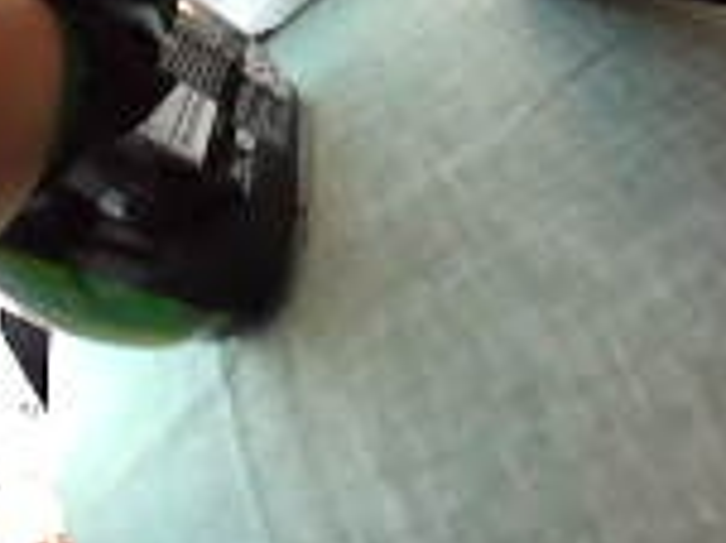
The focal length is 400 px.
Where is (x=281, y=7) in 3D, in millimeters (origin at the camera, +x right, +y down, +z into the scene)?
(-58, -164, 211)

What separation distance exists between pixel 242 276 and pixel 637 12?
5.46 inches

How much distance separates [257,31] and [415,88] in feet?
0.528

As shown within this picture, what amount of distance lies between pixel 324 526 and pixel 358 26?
19.3 cm

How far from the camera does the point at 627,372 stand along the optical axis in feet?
0.200

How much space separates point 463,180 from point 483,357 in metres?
0.046

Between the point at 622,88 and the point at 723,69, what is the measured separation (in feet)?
0.098

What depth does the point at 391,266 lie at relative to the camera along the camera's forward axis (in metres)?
0.100

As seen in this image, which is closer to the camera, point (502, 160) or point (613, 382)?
point (613, 382)

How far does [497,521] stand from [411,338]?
4.5cm

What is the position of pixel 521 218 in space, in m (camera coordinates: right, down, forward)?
(0.036, -0.013, 0.085)

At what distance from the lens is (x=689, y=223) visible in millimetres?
62

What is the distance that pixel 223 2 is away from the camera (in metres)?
0.216

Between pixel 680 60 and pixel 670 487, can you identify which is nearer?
pixel 670 487

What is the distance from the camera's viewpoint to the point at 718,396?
0.160 feet

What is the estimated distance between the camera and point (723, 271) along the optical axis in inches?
2.17

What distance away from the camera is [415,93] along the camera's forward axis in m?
0.120

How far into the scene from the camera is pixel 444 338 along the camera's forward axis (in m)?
0.085

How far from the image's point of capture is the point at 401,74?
0.129 metres

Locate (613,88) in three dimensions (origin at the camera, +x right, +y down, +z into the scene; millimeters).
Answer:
(63, -50, 82)

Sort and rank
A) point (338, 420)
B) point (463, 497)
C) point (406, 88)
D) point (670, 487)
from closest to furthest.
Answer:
point (670, 487), point (463, 497), point (338, 420), point (406, 88)

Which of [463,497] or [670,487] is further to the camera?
[463,497]

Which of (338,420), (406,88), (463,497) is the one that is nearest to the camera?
(463,497)
